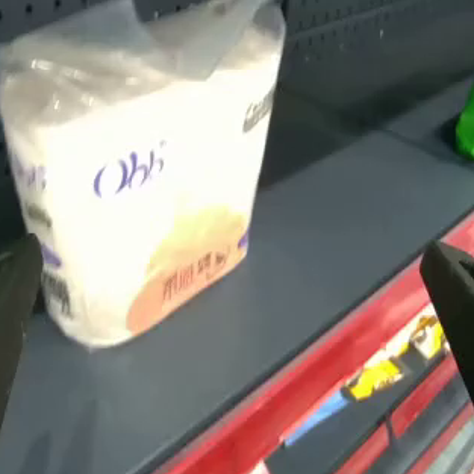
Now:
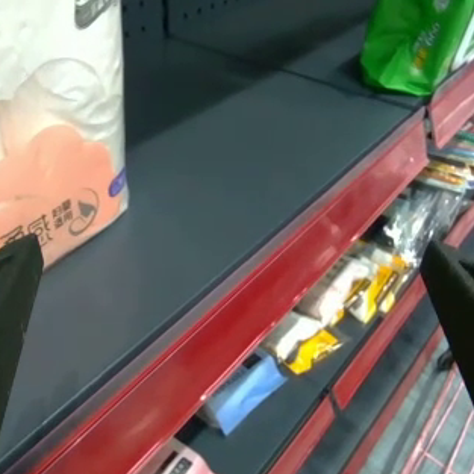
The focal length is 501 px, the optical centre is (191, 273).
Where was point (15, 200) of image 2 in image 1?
[177, 255]
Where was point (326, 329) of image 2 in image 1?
[390, 359]
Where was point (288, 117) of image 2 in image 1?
[384, 178]
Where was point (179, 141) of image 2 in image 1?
[287, 194]
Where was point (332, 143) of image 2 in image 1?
[423, 208]
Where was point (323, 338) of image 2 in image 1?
[386, 368]
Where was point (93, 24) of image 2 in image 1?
[253, 128]
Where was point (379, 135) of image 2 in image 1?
[467, 205]
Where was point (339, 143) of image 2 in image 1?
[430, 209]
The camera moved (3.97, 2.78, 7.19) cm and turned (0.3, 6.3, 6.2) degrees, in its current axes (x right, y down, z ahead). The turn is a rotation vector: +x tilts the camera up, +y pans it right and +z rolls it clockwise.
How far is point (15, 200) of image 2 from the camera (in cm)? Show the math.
Same point in image 1: (177, 255)
Lens distortion: small
Without the rotation = (177, 255) rotated by (-0.3, -6.3, -6.2) degrees = (120, 262)
Shift in x = 120 − 15 = 105 px
Pixels from centre = 120 − 191 = -71 px
Depth = (focal length × move right − pixels from centre × move ahead) ÷ shift = (501 × 3.97 − (-71) × 7.19) ÷ 105 = (1988.97 − (-510.49)) ÷ 105 = 2499.46 ÷ 105 = 23.8 cm
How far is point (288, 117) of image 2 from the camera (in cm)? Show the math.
Same point in image 1: (384, 178)
Lens distortion: small
Without the rotation = (384, 178) rotated by (-0.3, -6.3, -6.2) degrees = (312, 167)
Shift in y = 167 − 117 = 50 px
Pixels from centre = 167 − 273 = -106 px
Depth = (focal length × move down − pixels from centre × move ahead) ÷ shift = (501 × 2.78 − (-106) × 7.19) ÷ 50 = (1392.78 − (-762.14)) ÷ 50 = 2154.92 ÷ 50 = 43.1 cm
